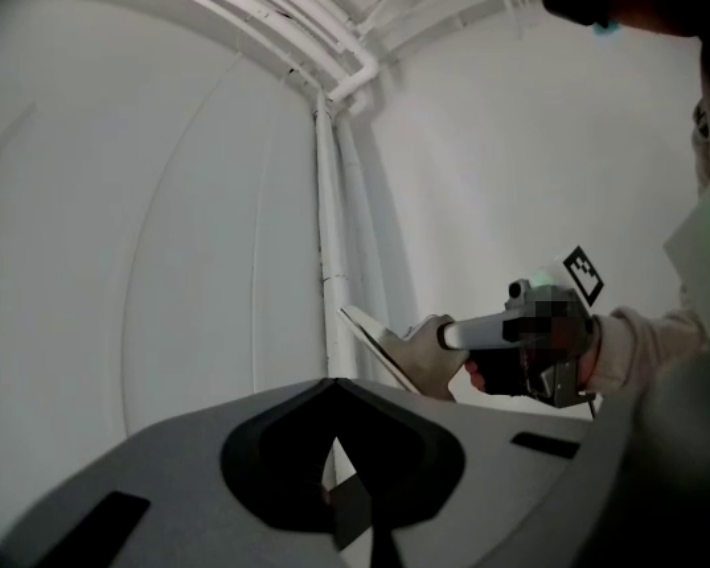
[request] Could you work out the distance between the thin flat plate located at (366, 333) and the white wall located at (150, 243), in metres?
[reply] roughly 0.459 metres
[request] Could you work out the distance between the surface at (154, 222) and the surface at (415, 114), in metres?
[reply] roughly 1.584 metres
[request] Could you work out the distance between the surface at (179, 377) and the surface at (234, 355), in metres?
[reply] roughly 0.128 metres
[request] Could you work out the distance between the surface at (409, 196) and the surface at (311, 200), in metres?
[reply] roughly 0.599 metres
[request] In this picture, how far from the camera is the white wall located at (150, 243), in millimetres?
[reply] roughly 285 millimetres
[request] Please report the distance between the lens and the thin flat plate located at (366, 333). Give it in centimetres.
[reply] roughly 18.8 centimetres
